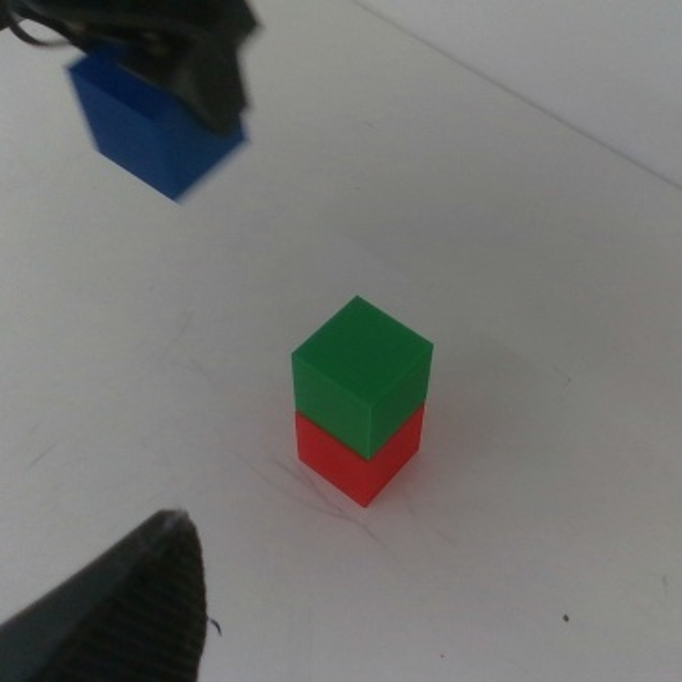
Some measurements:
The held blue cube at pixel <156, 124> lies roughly 0.260 metres from the fingertips.
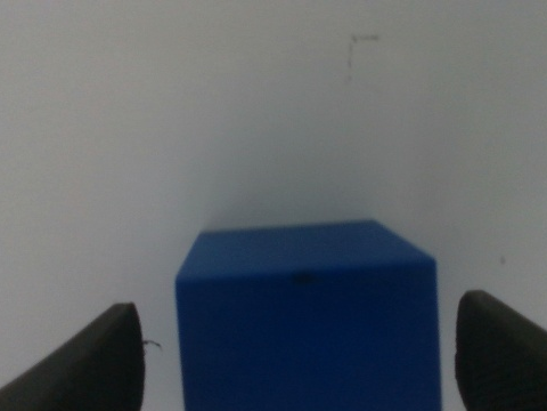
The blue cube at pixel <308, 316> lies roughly 0.016 metres from the fingertips.
